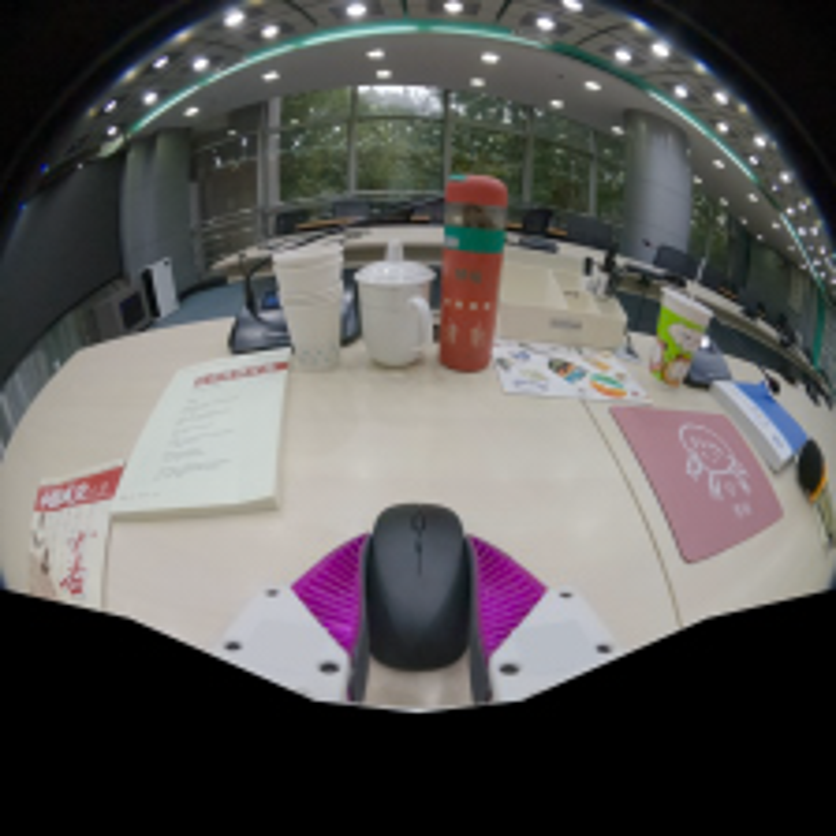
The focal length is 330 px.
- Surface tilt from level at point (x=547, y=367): 2°
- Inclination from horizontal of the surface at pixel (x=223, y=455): 1°
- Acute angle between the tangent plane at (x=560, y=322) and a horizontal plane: 82°
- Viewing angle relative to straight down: 52°
